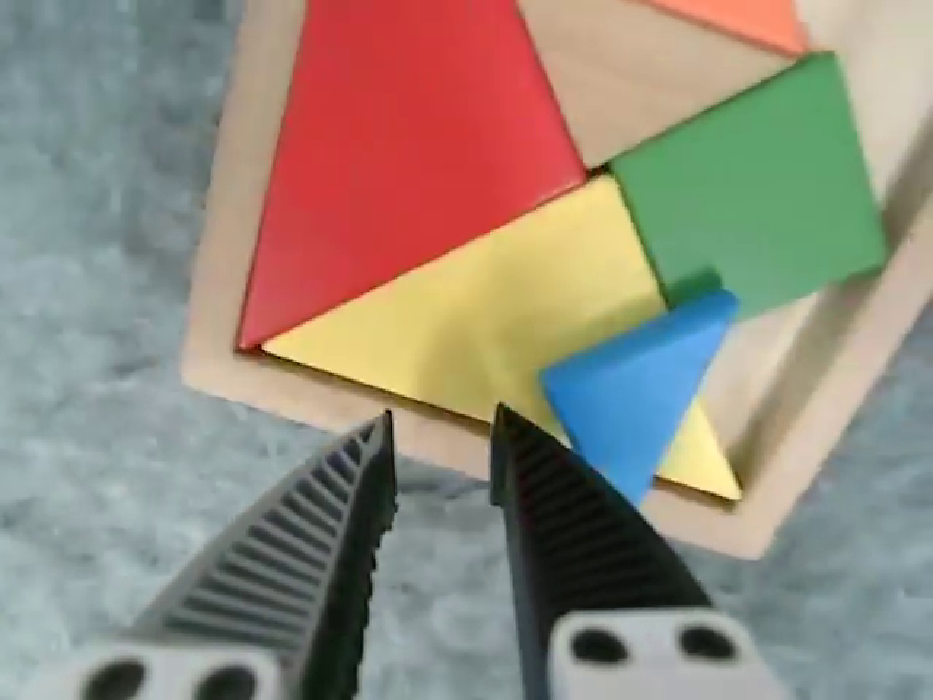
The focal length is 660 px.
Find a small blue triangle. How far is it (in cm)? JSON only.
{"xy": [637, 385], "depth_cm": 11.5}
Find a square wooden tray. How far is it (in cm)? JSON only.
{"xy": [217, 263], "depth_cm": 11.8}
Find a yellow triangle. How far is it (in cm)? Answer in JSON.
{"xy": [496, 314], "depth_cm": 12.0}
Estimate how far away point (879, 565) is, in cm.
14.4
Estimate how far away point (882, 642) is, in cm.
15.1
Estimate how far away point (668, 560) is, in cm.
8.7
